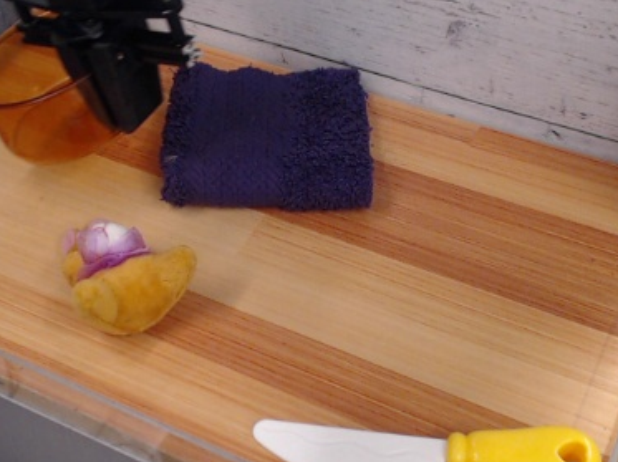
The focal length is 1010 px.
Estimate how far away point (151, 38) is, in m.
0.43
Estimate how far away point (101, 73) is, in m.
0.45
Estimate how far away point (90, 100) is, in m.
0.47
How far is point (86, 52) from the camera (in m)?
0.45
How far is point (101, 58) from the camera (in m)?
0.44
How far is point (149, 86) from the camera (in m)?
0.47
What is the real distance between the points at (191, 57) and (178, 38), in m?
0.01
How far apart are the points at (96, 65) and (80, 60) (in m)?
0.01
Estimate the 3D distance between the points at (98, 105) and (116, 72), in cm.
3.4
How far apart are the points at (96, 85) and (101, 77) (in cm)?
1.7
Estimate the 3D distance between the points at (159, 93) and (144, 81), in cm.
1.0
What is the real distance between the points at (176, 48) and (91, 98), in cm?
6.3
